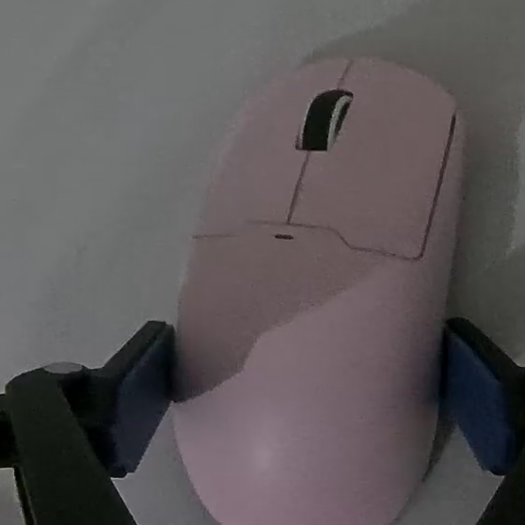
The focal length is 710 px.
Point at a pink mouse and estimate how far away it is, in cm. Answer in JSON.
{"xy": [323, 292], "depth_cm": 11.4}
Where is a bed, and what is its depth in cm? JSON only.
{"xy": [34, 103], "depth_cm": 19.8}
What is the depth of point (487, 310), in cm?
13.9
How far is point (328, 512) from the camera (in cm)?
10.6
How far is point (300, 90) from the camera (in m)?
0.14
